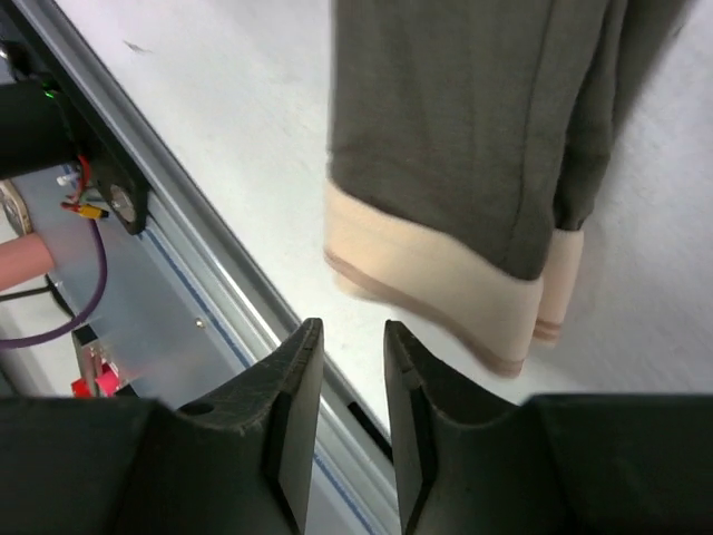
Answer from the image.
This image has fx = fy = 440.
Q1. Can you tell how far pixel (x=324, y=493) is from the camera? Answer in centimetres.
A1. 32.3

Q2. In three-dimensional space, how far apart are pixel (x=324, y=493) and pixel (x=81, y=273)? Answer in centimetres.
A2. 44.9

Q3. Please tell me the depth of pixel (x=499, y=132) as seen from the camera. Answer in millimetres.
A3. 95

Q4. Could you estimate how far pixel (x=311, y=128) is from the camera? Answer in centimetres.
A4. 17.1

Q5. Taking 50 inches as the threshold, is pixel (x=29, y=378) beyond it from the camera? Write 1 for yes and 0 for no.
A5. 1

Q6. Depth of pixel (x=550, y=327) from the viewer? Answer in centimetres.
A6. 11.7

